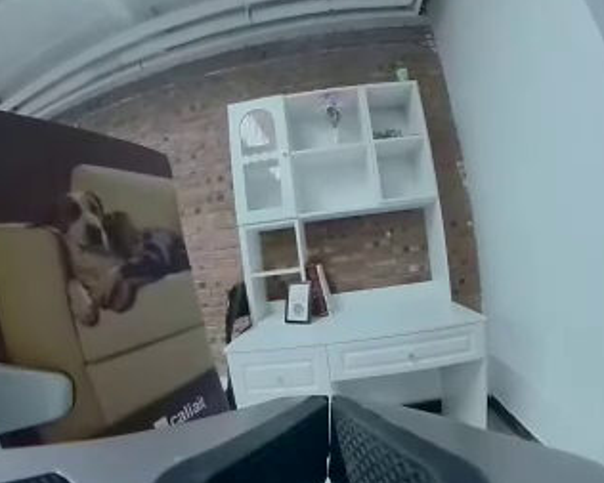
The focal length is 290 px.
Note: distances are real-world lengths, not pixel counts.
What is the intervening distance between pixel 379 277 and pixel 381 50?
150.6 centimetres

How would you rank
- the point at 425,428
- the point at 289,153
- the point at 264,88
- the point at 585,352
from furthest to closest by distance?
the point at 264,88, the point at 289,153, the point at 585,352, the point at 425,428

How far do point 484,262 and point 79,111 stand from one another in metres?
3.249

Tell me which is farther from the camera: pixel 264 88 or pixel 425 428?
pixel 264 88

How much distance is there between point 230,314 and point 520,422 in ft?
5.278

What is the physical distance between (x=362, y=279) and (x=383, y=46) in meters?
1.559

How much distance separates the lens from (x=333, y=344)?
1.029m

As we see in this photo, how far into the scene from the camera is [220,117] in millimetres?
1847

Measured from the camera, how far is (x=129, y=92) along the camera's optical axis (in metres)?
1.981

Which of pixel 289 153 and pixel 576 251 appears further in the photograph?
pixel 289 153

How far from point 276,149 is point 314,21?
0.993 meters

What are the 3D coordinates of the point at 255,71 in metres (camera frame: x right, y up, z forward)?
(-0.330, 1.155, 1.828)

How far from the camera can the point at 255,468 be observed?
63 millimetres

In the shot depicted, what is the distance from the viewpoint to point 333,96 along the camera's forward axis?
143.9cm

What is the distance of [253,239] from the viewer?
1.606m

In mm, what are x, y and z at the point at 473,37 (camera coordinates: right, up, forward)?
(859, 1083, 1188)

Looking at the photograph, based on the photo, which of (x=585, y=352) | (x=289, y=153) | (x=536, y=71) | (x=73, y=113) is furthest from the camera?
(x=73, y=113)

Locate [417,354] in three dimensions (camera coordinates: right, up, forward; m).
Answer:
(0.431, -0.423, 0.984)

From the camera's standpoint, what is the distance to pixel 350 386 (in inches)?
53.09

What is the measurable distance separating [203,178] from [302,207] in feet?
2.332

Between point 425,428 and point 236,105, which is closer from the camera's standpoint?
point 425,428

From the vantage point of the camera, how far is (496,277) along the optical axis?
4.557 ft

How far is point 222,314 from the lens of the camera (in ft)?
5.883
